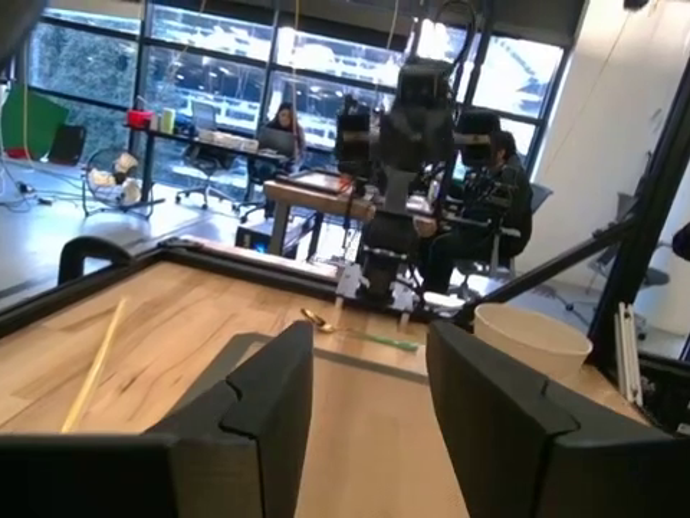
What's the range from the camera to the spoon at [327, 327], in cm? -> About 67 cm from the camera.
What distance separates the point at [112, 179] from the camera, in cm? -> 458 cm or so.
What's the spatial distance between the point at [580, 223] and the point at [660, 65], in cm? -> Around 139 cm.
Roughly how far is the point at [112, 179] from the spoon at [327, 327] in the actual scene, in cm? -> Straight line: 462 cm.
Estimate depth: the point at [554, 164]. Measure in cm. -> 413 cm, roughly.
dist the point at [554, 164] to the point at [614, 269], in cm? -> approx 378 cm
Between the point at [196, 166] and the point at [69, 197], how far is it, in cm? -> Looks like 128 cm.
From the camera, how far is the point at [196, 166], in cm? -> It's about 457 cm away.
